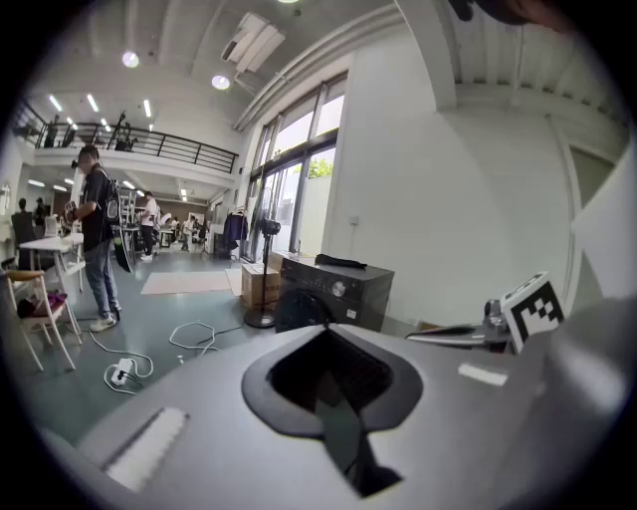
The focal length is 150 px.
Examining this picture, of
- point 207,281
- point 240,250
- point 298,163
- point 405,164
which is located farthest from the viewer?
point 240,250

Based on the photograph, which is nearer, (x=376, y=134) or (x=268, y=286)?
(x=376, y=134)

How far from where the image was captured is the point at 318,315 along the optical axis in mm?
732

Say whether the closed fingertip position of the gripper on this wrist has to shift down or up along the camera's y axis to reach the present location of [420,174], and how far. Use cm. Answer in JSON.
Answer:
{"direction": "up", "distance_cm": 71.2}

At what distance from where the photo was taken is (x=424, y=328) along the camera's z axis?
956 mm

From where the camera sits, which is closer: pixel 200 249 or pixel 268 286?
pixel 268 286

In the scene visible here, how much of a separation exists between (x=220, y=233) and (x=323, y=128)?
12.492 feet

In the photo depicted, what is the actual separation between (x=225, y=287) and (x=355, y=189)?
90.84 inches

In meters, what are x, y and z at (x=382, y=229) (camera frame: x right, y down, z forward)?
(0.542, -0.218, 1.255)

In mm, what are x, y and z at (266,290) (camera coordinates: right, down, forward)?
(-687, 453, 1798)

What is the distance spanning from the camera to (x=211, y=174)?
3653 millimetres

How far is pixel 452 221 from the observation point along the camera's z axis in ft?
2.890

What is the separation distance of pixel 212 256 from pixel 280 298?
3981 mm

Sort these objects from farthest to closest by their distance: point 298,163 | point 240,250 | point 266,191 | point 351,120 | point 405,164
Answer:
point 240,250
point 266,191
point 298,163
point 351,120
point 405,164

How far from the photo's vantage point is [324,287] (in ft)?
2.296

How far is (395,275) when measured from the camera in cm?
117.3

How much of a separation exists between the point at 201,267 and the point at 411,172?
12.535 feet

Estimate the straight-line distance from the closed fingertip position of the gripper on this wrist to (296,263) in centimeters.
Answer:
75.7

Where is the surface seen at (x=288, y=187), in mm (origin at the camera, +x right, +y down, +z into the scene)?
(-636, -1295, 2737)

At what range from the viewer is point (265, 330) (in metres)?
1.363

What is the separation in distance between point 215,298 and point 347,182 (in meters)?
2.180

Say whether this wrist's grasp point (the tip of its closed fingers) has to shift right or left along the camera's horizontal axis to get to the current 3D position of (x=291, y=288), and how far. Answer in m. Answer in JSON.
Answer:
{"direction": "left", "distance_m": 0.186}

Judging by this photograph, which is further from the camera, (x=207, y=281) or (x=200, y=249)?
(x=200, y=249)

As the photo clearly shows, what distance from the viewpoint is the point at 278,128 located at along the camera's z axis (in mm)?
3218

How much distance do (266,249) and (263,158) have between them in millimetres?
3516

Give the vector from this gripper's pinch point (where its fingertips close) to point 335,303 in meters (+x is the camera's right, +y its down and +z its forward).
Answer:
(0.060, 0.168, 0.550)

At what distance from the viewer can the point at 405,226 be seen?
3.682 feet
